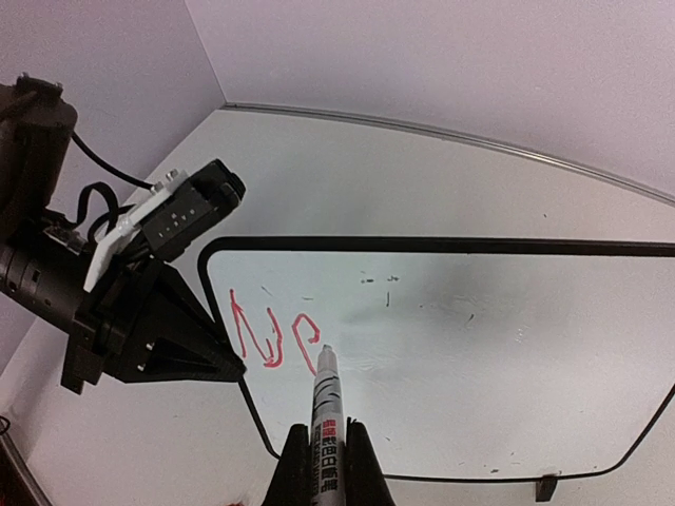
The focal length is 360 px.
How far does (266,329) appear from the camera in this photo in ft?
0.637

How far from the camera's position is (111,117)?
52.5 centimetres

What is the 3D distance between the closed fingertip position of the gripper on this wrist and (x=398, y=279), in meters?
0.082

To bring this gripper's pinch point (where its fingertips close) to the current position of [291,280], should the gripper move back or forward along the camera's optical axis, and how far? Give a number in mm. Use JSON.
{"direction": "forward", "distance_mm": 80}

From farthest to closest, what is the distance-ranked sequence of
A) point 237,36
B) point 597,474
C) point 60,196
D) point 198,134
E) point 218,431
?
point 198,134 → point 237,36 → point 60,196 → point 218,431 → point 597,474

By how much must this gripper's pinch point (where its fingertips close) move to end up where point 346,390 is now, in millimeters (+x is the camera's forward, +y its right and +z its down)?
(113, 8, 29)

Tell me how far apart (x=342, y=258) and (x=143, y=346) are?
0.122m

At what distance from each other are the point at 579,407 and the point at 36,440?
59.5 centimetres

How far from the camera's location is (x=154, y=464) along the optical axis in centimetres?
30.8

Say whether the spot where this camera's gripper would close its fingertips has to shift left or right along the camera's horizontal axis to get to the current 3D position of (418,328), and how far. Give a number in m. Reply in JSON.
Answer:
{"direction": "right", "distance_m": 0.041}

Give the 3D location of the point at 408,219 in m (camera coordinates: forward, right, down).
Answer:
(0.432, 0.096, -0.043)

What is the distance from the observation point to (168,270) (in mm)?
208

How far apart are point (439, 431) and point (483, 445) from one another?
37 mm

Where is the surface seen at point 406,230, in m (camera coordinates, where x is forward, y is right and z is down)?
(0.423, 0.091, -0.030)

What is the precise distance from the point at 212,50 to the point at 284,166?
0.345 metres

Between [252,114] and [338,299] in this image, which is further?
[252,114]

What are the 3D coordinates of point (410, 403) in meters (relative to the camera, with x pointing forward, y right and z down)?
(0.201, 0.048, 0.088)

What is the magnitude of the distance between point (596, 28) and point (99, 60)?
0.725 metres

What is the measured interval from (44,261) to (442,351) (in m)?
0.218

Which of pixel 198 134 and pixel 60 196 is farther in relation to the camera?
pixel 198 134

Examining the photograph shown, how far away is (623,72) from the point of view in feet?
1.024

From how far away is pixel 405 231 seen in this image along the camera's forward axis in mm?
422

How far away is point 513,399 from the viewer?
182 mm

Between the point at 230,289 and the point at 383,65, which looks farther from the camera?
the point at 383,65

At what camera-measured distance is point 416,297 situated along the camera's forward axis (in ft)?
0.532

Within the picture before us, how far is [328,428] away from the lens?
8.7cm

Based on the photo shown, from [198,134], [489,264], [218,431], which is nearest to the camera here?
[489,264]
